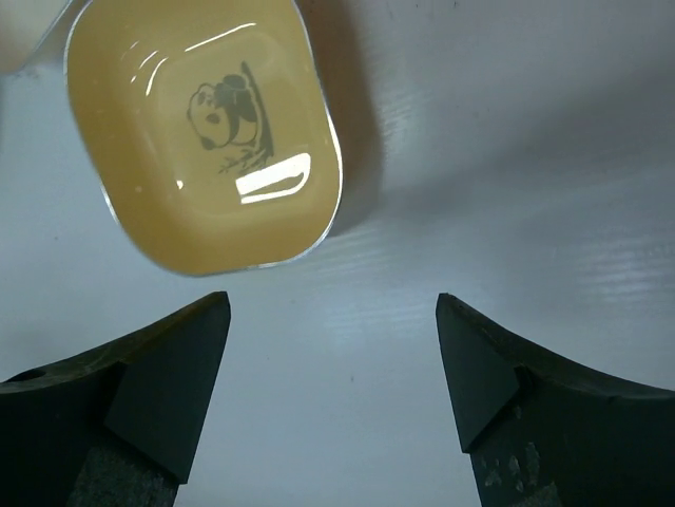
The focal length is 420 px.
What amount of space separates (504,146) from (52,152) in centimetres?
28.9

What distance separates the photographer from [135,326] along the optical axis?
12.34 inches

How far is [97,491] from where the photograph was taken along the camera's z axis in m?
0.076

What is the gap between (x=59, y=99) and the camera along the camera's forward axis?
26.2cm

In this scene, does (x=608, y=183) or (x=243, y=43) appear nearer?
(x=608, y=183)

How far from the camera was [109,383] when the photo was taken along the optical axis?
0.251 ft

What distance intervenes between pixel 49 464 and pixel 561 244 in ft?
0.660

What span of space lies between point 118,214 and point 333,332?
142 millimetres

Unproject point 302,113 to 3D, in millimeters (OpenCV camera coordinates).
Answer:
(-23, -70, 212)

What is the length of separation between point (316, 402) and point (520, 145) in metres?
0.203

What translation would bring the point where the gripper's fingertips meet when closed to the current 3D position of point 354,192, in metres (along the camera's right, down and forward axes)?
(0.010, -0.050, 0.070)

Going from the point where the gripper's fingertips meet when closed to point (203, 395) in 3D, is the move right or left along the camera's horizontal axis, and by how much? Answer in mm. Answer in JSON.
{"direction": "left", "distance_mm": 38}

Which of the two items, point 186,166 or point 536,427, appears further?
point 186,166

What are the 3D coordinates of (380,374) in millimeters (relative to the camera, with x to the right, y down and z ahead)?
(21, 76, 255)

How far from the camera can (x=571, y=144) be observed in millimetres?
179

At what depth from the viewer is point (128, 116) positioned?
0.774 ft

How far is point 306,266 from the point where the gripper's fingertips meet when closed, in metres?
0.098

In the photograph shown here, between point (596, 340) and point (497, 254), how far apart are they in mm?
66

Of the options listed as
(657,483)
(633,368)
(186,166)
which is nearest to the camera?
(657,483)

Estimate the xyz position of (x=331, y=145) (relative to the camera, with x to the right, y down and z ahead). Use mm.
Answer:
(-8, -54, 212)

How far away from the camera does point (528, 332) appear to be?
215 millimetres

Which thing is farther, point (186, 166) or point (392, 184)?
point (186, 166)

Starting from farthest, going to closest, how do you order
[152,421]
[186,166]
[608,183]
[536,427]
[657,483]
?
[186,166], [608,183], [152,421], [536,427], [657,483]

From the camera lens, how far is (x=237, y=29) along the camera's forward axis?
20.7cm

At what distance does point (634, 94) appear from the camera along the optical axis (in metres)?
0.166

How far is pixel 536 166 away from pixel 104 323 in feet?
1.061

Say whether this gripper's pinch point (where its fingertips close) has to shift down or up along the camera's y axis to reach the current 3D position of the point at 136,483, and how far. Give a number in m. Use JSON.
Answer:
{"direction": "down", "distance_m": 0.030}
